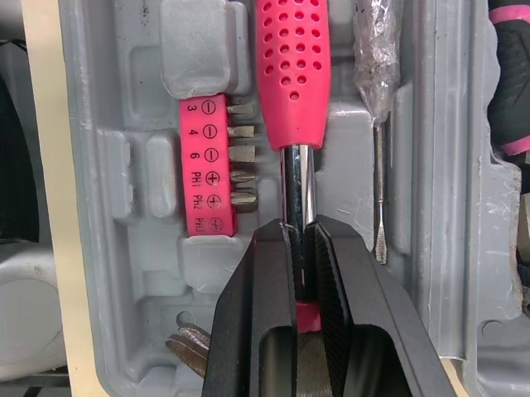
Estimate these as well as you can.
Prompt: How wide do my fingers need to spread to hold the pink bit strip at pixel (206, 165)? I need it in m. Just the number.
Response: 0.017

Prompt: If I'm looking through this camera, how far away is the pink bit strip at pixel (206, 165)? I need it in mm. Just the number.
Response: 110

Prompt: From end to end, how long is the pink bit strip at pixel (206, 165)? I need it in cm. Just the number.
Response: 4.7

